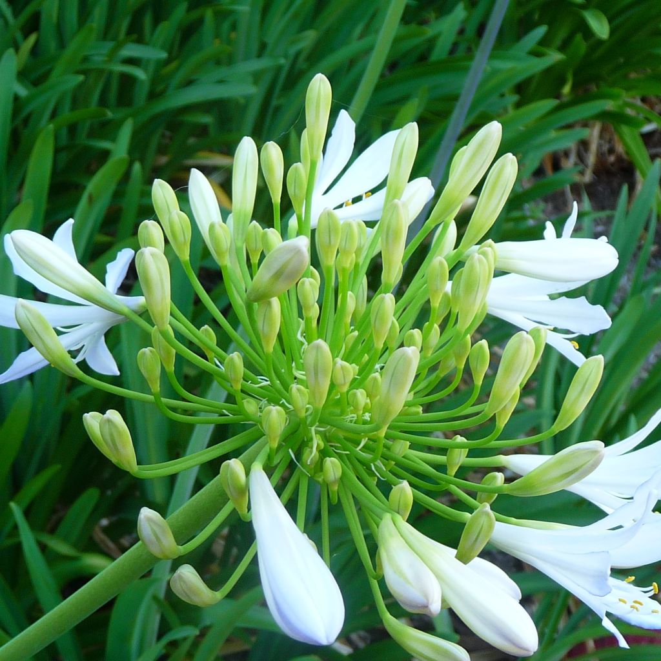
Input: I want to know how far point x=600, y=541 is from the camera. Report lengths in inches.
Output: 9.7 inches.
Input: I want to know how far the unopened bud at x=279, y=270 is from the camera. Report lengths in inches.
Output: 9.5 inches.
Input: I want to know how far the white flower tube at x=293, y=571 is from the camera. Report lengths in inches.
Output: 9.2 inches.
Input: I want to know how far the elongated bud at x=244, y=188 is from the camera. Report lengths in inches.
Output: 11.3 inches.
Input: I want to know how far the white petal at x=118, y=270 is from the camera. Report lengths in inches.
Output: 11.7 inches.
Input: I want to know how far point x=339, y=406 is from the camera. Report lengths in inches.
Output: 10.5 inches.
